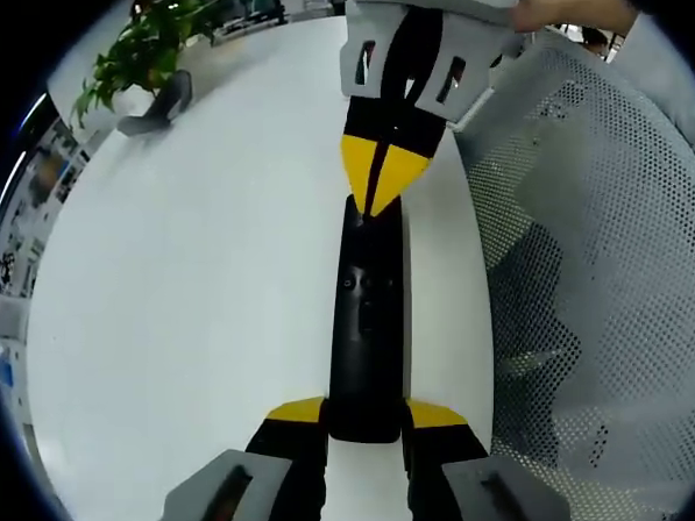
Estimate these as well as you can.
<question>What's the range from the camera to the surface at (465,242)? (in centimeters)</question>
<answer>15.6 centimeters.</answer>
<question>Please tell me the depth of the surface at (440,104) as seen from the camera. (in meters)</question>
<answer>0.093 meters.</answer>
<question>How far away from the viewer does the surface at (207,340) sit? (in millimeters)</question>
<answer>143 millimeters.</answer>
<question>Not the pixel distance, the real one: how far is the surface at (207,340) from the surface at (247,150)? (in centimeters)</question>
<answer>18.8 centimeters.</answer>
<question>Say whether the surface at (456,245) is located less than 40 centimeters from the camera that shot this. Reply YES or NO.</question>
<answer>YES.</answer>
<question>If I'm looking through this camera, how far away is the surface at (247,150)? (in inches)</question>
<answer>8.9 inches.</answer>
